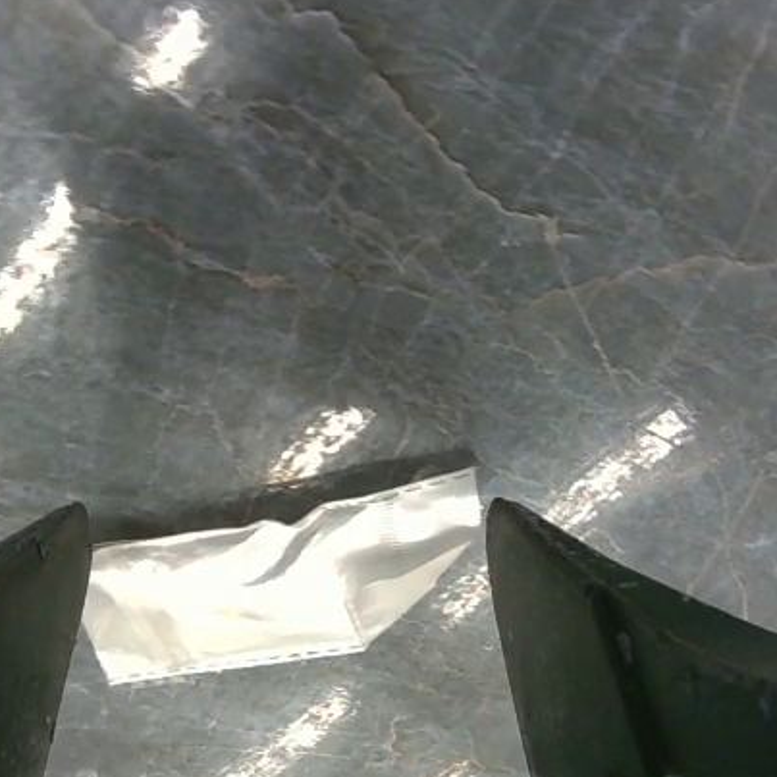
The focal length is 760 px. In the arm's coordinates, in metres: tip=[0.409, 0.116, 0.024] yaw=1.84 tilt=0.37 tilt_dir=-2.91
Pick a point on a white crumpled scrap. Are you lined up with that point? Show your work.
White crumpled scrap: at (286, 575)
Going straight down, the gripper lands at: (285, 490)
Offset right in the picture ≈ 0.000 m
Offset up in the picture ≈ -0.022 m
Picture right, in the arm's axes = (cos(yaw), sin(yaw)) = (cos(1.84), sin(1.84)) = (-0.266, 0.964)
Picture up, in the arm's axes = (-sin(yaw), cos(yaw)) = (-0.964, -0.266)
Move = offset right × picture right + offset up × picture up = 0.000 × (-0.266, 0.964) + (-0.022) × (-0.964, -0.266) = (0.021, 0.006) m
Goal = tip + move = (0.409, 0.116) + (0.021, 0.006) = (0.430, 0.122) m
Distance to move = √(0.021² + 0.006²) = 0.022 m
Lined up (within 0.02 m)? 0.022 ≥ 0.02, so no
